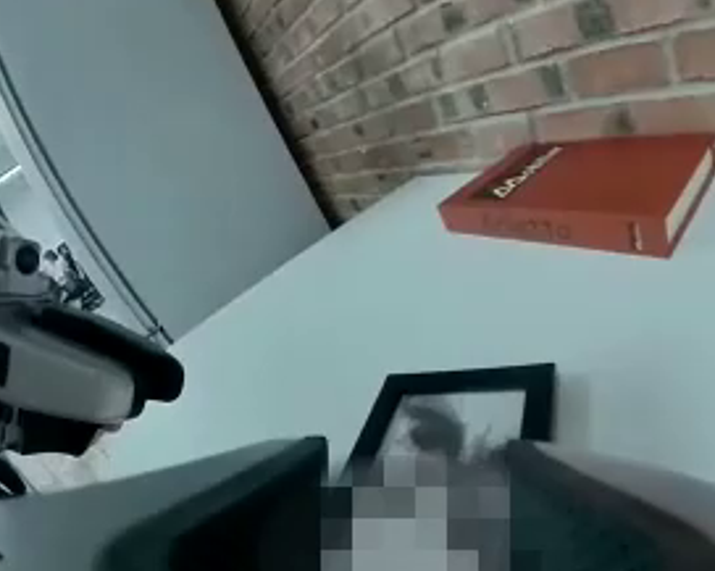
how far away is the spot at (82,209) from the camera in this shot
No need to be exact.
78 cm

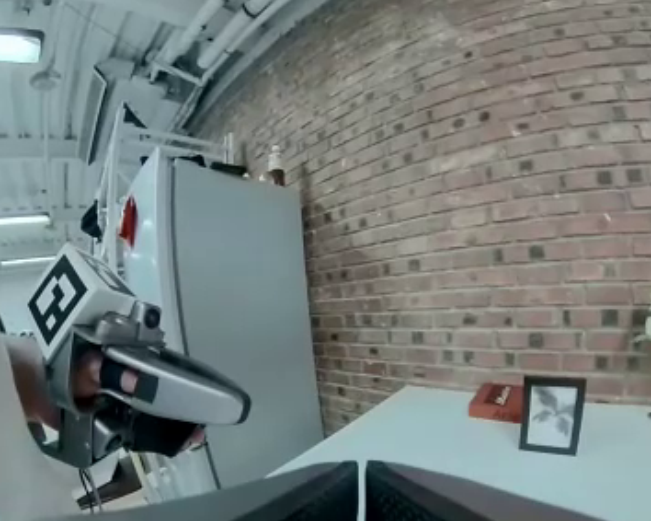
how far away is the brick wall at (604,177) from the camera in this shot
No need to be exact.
50 cm

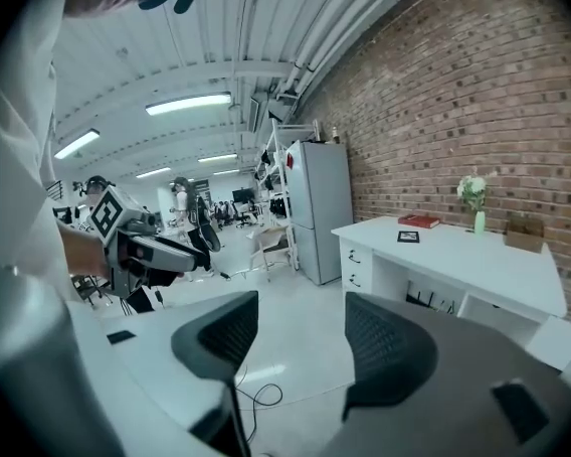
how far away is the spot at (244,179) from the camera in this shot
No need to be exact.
434 cm

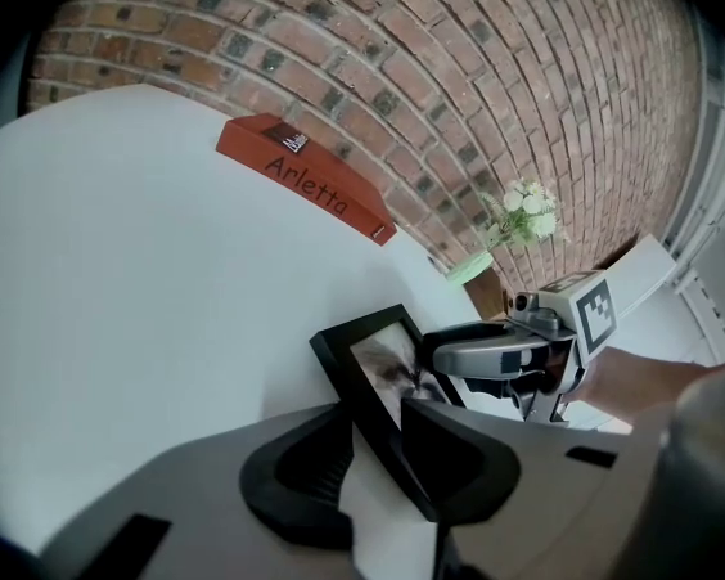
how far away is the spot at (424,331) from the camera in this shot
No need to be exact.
24 cm

